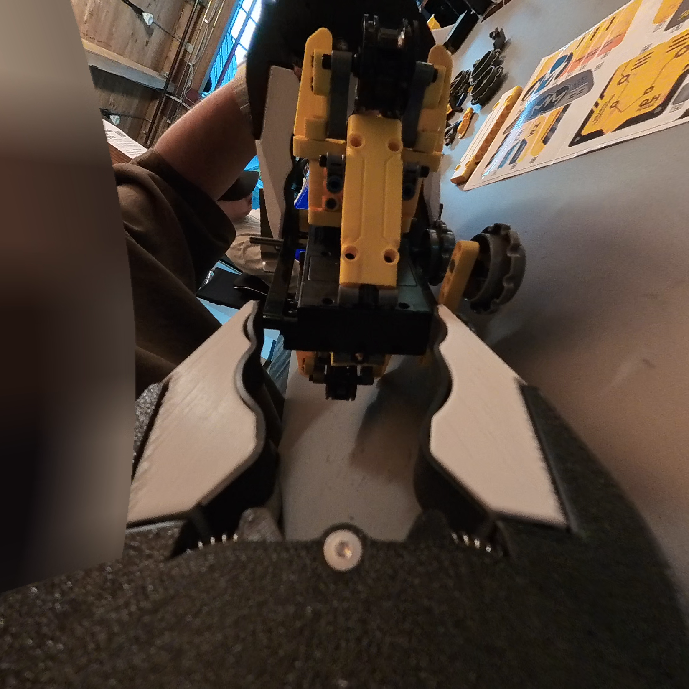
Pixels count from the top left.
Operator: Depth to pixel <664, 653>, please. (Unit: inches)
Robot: 1.8 inches
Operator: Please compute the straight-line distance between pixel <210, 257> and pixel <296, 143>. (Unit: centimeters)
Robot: 30.5 centimeters
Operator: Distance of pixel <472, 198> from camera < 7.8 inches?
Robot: no
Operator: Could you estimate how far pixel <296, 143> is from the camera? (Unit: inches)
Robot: 5.9 inches
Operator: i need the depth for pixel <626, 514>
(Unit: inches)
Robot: 2.4 inches
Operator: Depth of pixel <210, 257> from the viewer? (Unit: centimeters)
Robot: 41.9 centimeters
